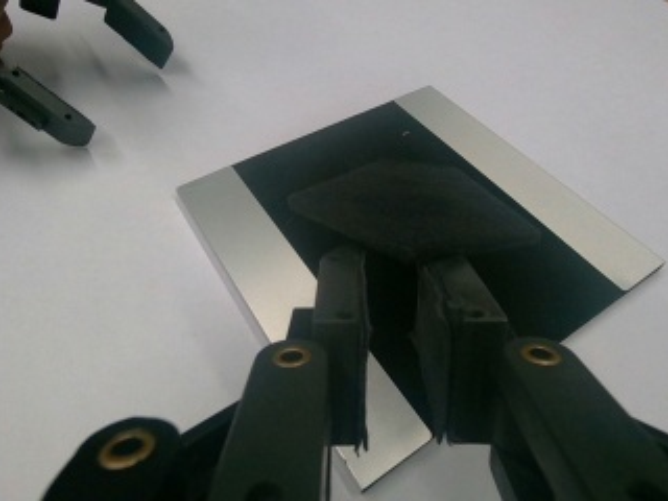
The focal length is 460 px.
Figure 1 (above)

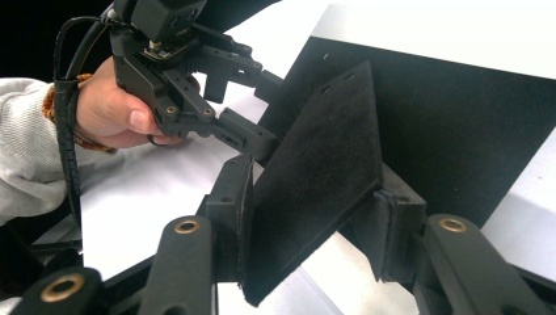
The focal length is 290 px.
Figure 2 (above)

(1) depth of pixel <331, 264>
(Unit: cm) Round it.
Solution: 16
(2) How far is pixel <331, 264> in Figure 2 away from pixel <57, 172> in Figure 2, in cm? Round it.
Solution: 28
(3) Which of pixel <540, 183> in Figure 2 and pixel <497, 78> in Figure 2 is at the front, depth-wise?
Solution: pixel <497, 78> in Figure 2
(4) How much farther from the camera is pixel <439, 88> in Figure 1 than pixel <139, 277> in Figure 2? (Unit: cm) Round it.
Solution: 21
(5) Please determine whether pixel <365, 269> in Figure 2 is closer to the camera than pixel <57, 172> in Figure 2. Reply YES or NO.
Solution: YES
